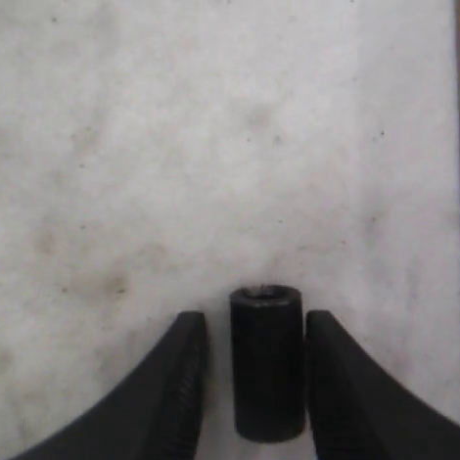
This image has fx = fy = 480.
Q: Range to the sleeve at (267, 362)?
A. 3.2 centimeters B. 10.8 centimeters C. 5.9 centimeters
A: B
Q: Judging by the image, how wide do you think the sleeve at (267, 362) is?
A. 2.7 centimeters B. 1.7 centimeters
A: B
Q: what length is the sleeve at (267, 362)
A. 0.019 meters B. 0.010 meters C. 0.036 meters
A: C
